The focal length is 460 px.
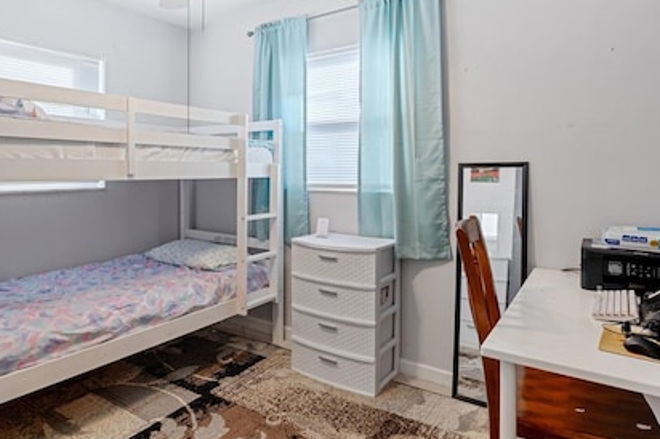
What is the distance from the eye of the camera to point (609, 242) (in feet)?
6.53

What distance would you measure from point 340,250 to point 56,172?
1.52m

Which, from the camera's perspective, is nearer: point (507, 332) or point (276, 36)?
point (507, 332)

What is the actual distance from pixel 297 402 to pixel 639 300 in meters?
1.63

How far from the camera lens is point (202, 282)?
8.97 ft

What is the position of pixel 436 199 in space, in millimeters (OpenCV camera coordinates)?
(600, -129, 2701)

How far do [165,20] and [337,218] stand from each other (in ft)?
7.19

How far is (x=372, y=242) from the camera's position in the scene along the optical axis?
2786 millimetres

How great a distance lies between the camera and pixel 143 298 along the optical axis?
93.2 inches

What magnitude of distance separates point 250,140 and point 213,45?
3.11ft

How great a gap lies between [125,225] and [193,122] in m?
0.98

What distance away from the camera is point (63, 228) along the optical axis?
294 centimetres

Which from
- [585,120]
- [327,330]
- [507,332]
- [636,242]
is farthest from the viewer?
[327,330]

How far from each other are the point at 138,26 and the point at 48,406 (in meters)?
2.68

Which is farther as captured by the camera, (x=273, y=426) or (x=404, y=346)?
(x=404, y=346)

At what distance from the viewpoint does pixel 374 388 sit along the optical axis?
2.64 m

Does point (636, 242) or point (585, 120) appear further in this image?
point (585, 120)

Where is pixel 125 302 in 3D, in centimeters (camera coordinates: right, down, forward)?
(-106, 42, 231)

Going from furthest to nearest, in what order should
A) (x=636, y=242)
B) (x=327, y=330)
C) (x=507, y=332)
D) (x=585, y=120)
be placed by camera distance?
(x=327, y=330)
(x=585, y=120)
(x=636, y=242)
(x=507, y=332)

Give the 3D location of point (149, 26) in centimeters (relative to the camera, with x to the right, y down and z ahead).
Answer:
(-147, -157, 342)

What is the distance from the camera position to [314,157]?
3.19m

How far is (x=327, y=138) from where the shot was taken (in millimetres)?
3135

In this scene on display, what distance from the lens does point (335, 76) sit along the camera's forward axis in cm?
305
